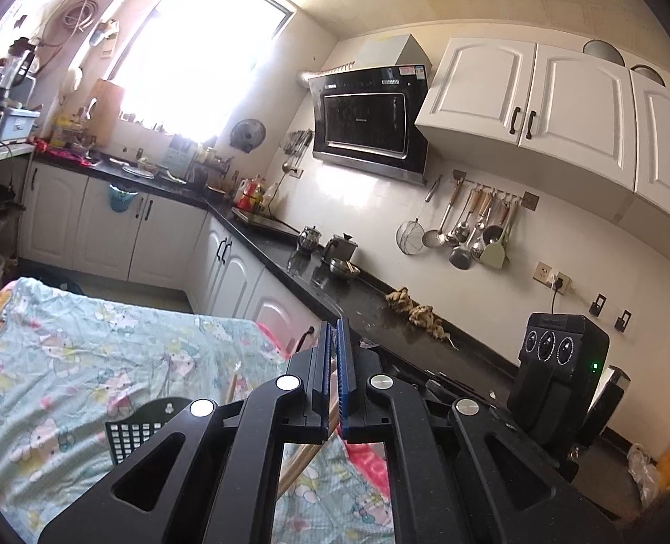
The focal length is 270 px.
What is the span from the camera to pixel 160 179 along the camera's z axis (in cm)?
149.4

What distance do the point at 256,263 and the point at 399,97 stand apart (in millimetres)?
1009

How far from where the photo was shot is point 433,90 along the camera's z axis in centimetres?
91.9

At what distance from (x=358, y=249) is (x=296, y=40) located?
2073 millimetres

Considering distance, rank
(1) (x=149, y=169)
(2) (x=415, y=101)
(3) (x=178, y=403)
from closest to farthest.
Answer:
(3) (x=178, y=403)
(2) (x=415, y=101)
(1) (x=149, y=169)

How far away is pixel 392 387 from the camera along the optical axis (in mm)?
78

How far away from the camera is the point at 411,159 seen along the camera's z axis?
1.187 m

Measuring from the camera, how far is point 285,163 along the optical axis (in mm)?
2082

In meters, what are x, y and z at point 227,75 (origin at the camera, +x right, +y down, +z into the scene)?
(-0.886, -1.623, 1.707)

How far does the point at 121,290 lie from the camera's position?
4.308 ft

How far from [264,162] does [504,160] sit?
1910 millimetres

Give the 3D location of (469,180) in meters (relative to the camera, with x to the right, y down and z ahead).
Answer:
(0.619, -0.418, 1.100)

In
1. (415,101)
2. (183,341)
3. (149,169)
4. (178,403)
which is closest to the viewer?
(178,403)

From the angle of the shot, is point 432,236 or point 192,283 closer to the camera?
point 432,236

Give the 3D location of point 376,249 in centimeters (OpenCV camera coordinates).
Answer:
(21.3, -11.6, 138.5)

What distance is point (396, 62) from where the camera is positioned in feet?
3.521

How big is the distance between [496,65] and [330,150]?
1134 mm

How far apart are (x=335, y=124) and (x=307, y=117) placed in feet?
2.319

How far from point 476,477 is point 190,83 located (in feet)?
8.031

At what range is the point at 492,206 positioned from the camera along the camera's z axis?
1.006 metres

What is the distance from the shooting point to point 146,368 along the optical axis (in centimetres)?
42.4

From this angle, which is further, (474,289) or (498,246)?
(474,289)
